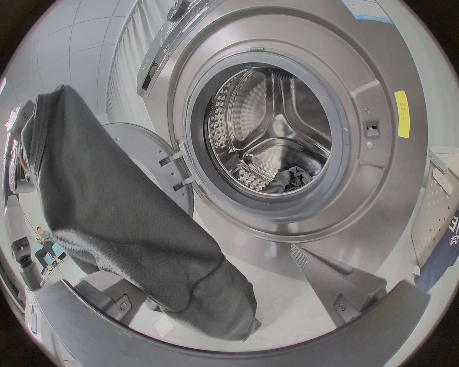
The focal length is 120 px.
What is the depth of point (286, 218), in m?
0.231
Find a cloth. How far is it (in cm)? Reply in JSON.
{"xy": [289, 180], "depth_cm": 36.8}
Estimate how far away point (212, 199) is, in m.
0.371
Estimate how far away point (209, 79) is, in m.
0.172
